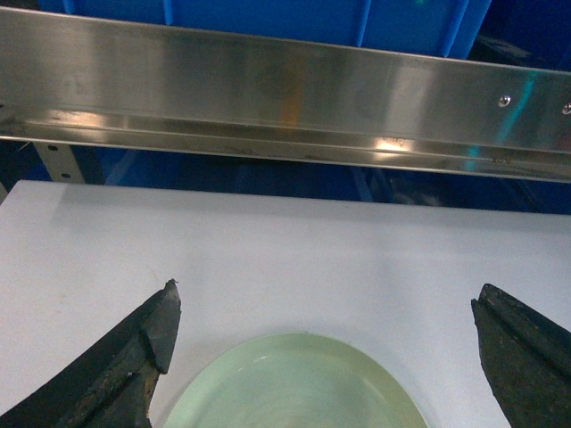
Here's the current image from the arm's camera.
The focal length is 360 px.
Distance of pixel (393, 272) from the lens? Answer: 34.9 cm
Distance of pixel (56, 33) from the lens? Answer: 23.8 cm
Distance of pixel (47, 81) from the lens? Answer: 25.9 cm
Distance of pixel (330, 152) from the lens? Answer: 32.0 cm
